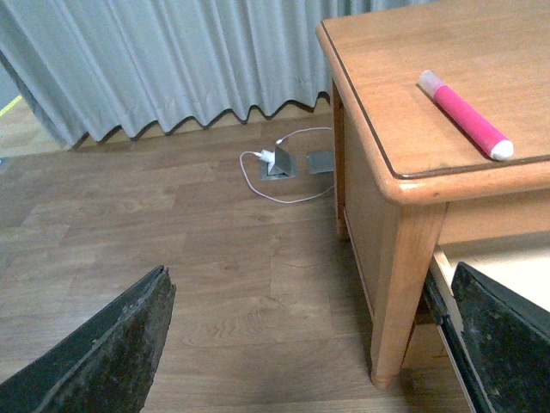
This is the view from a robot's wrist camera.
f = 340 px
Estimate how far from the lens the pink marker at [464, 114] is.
27 centimetres.
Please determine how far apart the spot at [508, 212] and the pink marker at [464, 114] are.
9 centimetres.
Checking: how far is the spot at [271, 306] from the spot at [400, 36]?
58 centimetres.
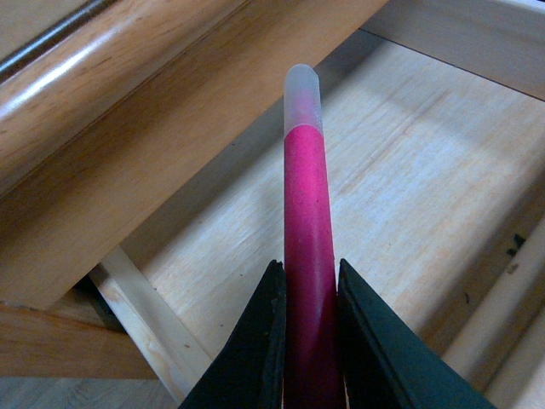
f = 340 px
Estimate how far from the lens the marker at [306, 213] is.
10 centimetres.
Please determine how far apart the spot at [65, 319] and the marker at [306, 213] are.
15 centimetres.
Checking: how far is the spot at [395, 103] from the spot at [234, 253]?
21 centimetres.
